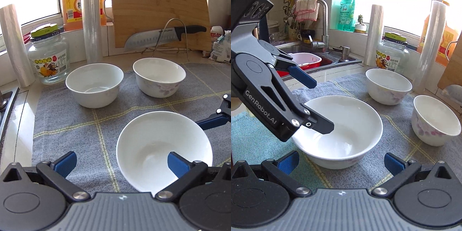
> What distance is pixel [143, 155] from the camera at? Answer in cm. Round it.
18 cm.
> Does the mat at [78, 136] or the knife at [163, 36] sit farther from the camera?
The knife is further away.
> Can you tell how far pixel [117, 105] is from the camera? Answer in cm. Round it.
27 cm.
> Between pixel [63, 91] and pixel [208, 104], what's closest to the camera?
pixel [208, 104]
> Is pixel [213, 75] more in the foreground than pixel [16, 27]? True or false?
false
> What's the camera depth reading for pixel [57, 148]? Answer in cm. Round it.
About 21 cm from the camera.
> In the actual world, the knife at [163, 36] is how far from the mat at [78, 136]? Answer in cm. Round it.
It's about 36 cm.
